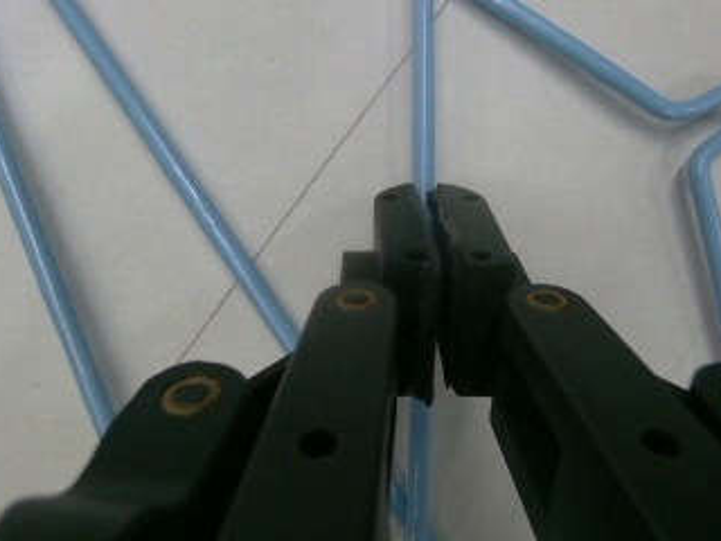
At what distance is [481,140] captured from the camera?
0.110 meters

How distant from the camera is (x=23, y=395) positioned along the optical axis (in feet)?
0.354

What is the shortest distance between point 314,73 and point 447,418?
83 mm

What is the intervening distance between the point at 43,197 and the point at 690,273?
146 mm

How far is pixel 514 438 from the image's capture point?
0.077m

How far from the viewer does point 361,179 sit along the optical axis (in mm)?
110

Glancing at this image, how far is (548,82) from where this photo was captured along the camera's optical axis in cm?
11.0

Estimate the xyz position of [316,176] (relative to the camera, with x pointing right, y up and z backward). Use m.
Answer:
(-0.010, 0.021, -0.110)

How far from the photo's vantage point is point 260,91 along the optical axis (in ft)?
0.363

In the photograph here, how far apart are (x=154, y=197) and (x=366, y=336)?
66 millimetres

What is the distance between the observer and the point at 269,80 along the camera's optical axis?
0.364 feet

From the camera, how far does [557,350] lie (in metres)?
0.065

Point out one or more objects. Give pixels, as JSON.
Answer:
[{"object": "blue wire", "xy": [422, 102]}]

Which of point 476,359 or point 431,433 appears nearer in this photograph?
point 476,359

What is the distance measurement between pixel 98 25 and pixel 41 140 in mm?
28

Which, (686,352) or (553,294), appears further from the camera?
(686,352)

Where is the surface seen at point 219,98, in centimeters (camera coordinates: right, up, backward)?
(-3.1, 3.8, -11.1)

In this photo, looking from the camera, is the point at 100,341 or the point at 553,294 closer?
the point at 553,294
